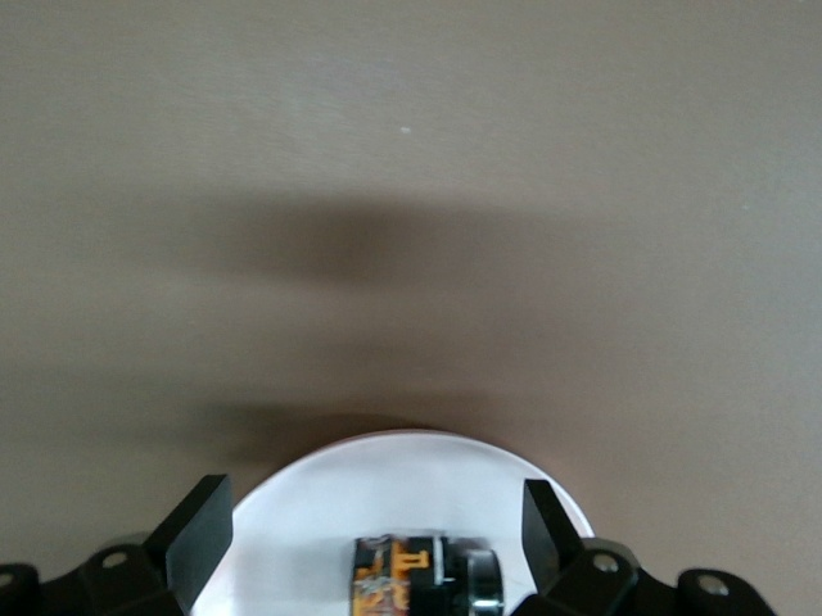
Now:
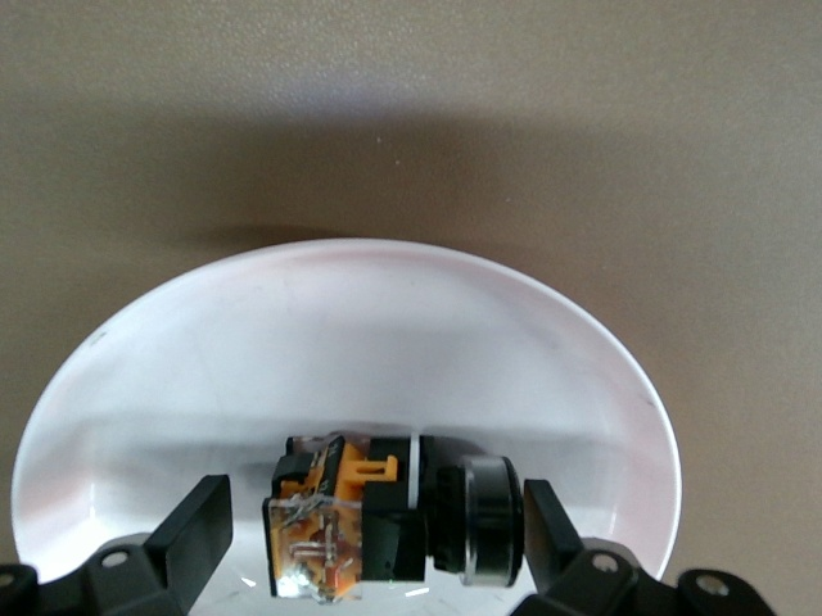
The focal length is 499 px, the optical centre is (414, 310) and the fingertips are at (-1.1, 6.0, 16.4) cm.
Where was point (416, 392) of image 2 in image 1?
[435, 507]
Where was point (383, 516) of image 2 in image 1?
[420, 589]
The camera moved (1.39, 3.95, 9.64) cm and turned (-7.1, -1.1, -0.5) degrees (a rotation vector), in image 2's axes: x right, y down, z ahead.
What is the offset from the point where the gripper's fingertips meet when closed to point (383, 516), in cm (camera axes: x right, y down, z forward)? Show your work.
Match in image 1: (420, 589)
Lens distortion: small
With the camera's turn undone = (420, 589) rotated by (7.1, 1.1, 0.5) degrees = (427, 513)
Parallax in x = 427 - 383 = 44 px
Pixels from centre = 427 - 414 = 13 px
Depth = (focal length * move right - pixels from centre * move ahead) / parallax = (499 * 1.39 - 13 * 9.64) / 44 = (693.61 - 125.32) / 44 = 568.29 / 44 = 12.9 cm
Right of the camera = (x - centre x) * depth / focal length = (383 - 414) * 12.9 / 499 = -0.8 cm
Down from the camera = (y - centre y) * depth / focal length = (516 - 310) * 12.9 / 499 = 5.3 cm
Offset = (right, down, depth) - fingertips = (-0.8, 5.3, 12.9) - (-1.1, 6.0, 16.4) = (0.3, -0.7, -3.5) cm
Between the fingers? maybe
